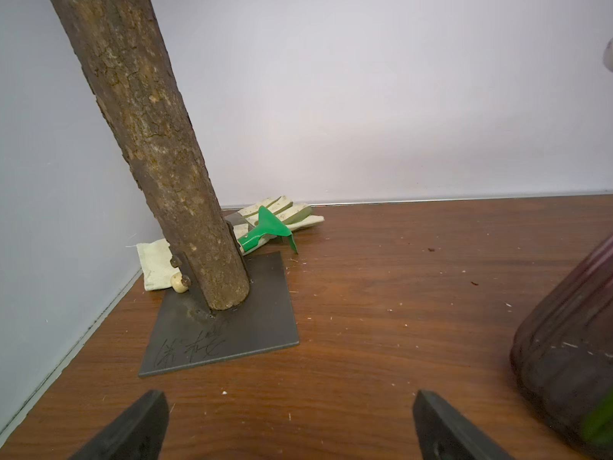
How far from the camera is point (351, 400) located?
7.48 inches

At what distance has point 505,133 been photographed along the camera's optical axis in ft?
1.411

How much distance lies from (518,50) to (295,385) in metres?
0.478

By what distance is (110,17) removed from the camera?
14.9 centimetres

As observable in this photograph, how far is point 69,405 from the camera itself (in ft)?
0.625

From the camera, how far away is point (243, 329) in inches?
9.78

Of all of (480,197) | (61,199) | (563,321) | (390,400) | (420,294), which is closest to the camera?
(563,321)

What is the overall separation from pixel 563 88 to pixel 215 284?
1.706ft

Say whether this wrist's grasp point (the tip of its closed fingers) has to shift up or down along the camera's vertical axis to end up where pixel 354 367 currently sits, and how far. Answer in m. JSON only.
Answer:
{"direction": "down", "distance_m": 0.051}

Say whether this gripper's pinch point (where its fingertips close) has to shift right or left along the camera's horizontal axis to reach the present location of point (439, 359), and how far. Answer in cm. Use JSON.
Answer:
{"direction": "right", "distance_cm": 11.6}

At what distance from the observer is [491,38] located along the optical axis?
1.234ft

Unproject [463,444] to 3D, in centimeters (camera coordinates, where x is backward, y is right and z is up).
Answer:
(-7.0, 4.3, -5.5)

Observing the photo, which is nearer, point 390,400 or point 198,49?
point 390,400

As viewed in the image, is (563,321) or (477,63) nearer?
(563,321)

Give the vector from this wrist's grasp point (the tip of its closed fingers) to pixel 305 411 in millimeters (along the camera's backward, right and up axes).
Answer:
(-93, 6, -70)

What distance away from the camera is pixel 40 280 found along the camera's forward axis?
10.27 inches

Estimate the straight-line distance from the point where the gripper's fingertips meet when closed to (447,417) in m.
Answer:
0.051

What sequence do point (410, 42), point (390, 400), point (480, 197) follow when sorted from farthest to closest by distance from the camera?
point (480, 197) > point (410, 42) > point (390, 400)

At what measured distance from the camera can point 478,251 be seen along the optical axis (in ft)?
1.098

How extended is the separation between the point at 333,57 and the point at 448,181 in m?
0.267

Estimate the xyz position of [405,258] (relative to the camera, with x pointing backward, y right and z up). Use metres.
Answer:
(-0.330, 0.122, -0.035)

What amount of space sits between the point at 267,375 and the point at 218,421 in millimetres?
48

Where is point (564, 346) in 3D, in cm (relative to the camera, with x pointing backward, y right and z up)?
(-15.3, 14.5, -6.2)

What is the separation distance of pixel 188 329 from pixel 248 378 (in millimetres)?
86

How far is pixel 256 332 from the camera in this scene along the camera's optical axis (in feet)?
0.802

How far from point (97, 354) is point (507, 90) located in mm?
596

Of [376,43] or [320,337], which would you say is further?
[376,43]
